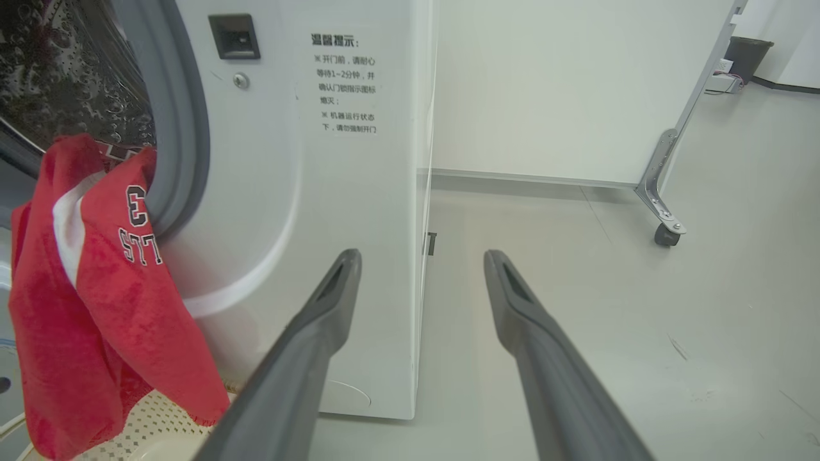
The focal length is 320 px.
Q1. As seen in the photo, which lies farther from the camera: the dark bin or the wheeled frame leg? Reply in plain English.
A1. The dark bin is further.

